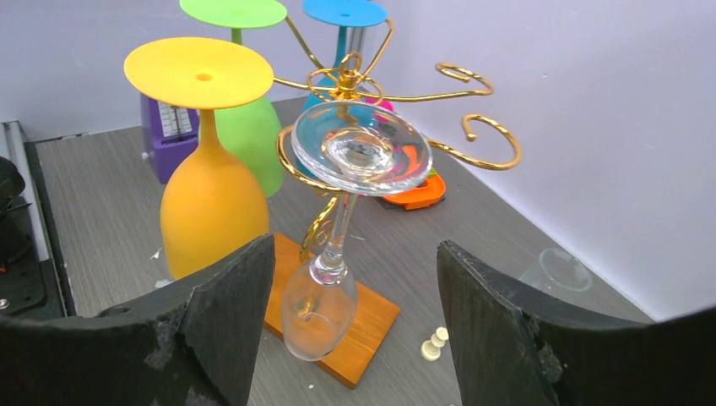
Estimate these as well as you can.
more distant: pixel (29, 168) or pixel (681, 96)	Pixel (29, 168)
pixel (428, 86) z-depth	83.6 cm
closer: pixel (31, 91) or pixel (287, 305)	Pixel (287, 305)
lens-to-pixel (283, 56) distance	87.4 cm
camera depth of pixel (573, 147)	62.5 cm
distance between pixel (31, 91) and pixel (428, 86)	76.1 cm
pixel (283, 56)–pixel (681, 96) distance	76.0 cm
